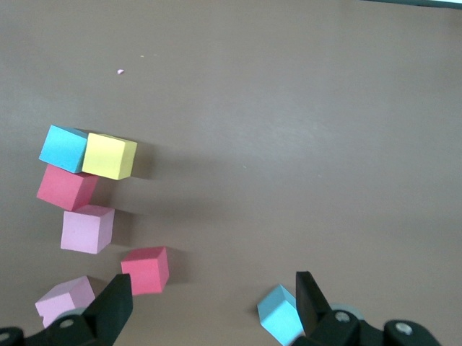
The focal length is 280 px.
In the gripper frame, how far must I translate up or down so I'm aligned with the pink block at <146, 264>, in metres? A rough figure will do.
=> down by 0.12 m
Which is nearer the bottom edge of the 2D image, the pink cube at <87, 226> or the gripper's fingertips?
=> the gripper's fingertips
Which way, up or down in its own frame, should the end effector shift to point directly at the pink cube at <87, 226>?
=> down
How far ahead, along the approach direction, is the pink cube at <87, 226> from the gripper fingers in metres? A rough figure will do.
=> 0.28 m
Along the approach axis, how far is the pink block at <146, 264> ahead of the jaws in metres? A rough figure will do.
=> 0.28 m
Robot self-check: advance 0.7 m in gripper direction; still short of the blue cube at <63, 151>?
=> no
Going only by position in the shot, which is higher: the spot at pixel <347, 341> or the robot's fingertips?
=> the robot's fingertips
